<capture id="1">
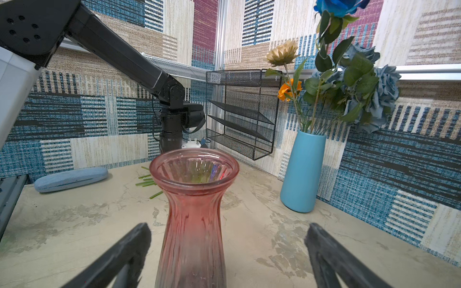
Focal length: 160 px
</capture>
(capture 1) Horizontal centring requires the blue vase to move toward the left.
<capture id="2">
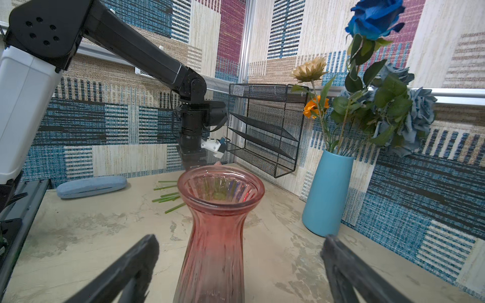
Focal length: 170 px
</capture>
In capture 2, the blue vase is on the right.
